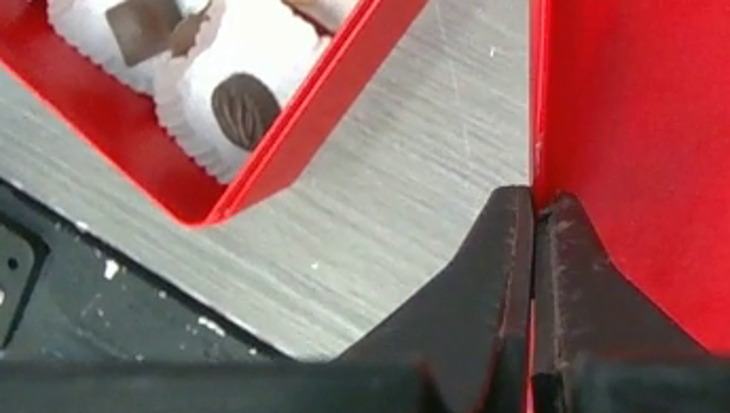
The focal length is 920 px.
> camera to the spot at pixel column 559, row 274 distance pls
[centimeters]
10.4 centimeters
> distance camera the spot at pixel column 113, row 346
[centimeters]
49.1 centimeters
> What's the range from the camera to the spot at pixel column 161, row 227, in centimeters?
46.2 centimeters
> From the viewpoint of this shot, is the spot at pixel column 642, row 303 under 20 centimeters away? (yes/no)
yes
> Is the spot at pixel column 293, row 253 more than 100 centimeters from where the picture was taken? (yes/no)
no
